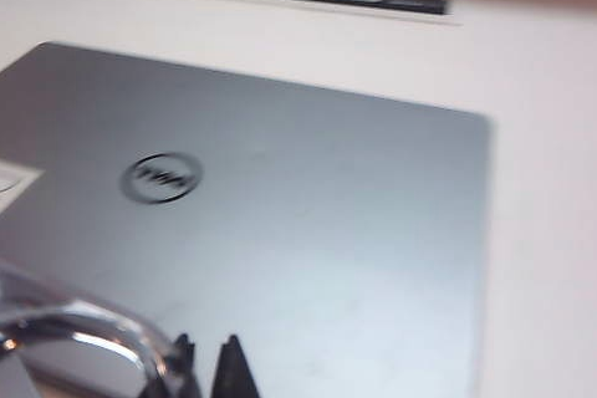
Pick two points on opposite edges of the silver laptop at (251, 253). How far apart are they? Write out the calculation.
True size ≈ 22.7 cm
Opposite edges: (3, 212), (480, 292)
Size in the image = √((480 - 3)² + (292 - 212)²) = 484 px
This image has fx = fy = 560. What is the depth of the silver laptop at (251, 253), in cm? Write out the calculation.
Depth = focal length × true size / size in the image = 560 × 22.7 / 484 = 26.3 cm
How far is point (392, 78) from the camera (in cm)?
41.1
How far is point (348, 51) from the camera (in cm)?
44.5
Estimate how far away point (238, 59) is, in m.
0.443
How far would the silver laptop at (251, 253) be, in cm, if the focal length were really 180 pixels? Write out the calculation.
Depth = focal length × true size / size in the image = 180 × 22.7 / 484 = 8.4 cm
